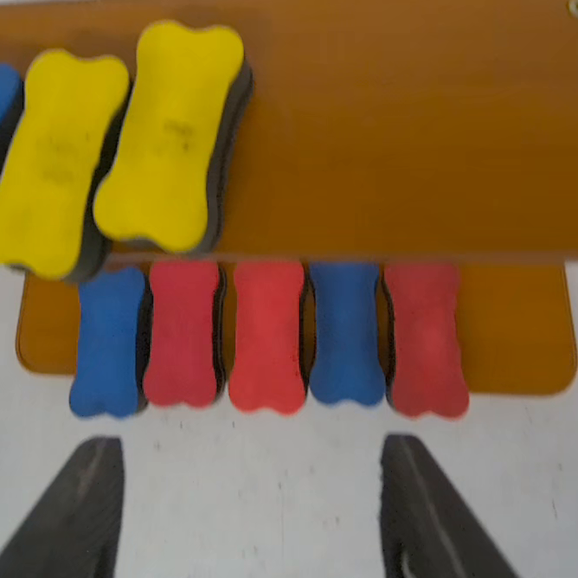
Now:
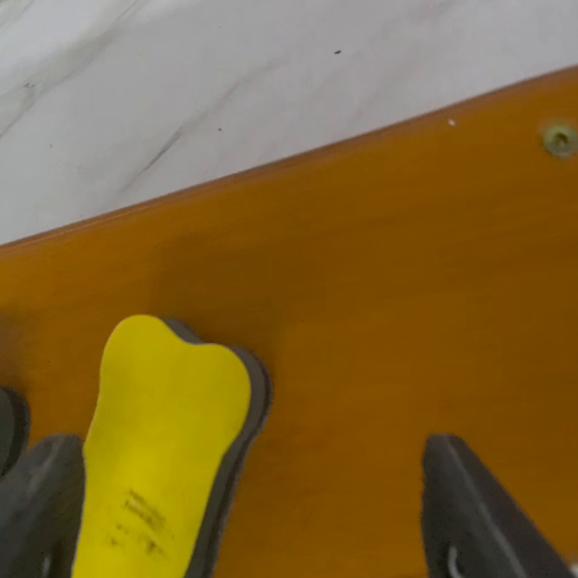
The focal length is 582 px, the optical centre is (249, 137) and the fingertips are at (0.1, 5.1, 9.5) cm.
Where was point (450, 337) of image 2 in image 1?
[472, 111]
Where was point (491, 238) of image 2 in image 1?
[517, 57]
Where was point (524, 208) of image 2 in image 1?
[546, 43]
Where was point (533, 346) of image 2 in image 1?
[528, 126]
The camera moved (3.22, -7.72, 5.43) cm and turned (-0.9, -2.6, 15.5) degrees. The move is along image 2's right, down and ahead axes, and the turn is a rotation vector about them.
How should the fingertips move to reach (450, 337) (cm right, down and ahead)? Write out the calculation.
In image 1: (472, 111)
Lens distortion: small
With the camera's turn undone = (472, 111) rotated by (0.9, 2.6, -15.5) degrees = (486, 38)
Shift in y = 38 − 337 = -299 px
Pixels from centre = 38 − 137 = -99 px
Depth = (focal length × move down − pixels from centre × move ahead) / shift = (582 × (-7.72) − (-99) × 5.43) / (-299) = (-4493.04 − (-537.57)) / (-299) = -3955.47 / (-299) = 13.2 cm
Right of the camera ≈ 4.6 cm
Down from the camera ≈ 4.2 cm
Offset = (right, down, depth) − fingertips = (4.6, 4.2, 13.2) − (0.1, 5.1, 9.5) = (4.5, -0.9, 3.7) cm
Is that point where the fingertips would close? no
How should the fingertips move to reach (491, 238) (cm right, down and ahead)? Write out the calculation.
In image 1: (517, 57)
Lens distortion: small
With the camera's turn undone = (517, 57) rotated by (0.9, 2.6, -15.5) degrees = (517, -28)
Shift in y = -28 − 238 = -266 px
Pixels from centre = -28 − 137 = -165 px
Depth = (focal length × move down − pixels from centre × move ahead) / shift = (582 × (-7.72) − (-165) × 5.43) / (-266) = (-4493.04 − (-895.95)) / (-266) = -3597.09 / (-266) = 13.5 cm
Right of the camera = (x − centre x) × depth / focal length = (491 − 249) × 13.5 / 582 = 5.6 cm
Down from the camera = (y − centre y) × depth / focal length = (238 − 137) × 13.5 / 582 = 2.3 cm
Offset = (right, down, depth) − fingertips = (5.6, 2.3, 13.5) − (0.1, 5.1, 9.5) = (5.5, -2.8, 4.0) cm
Is that point where the fingertips would close? no
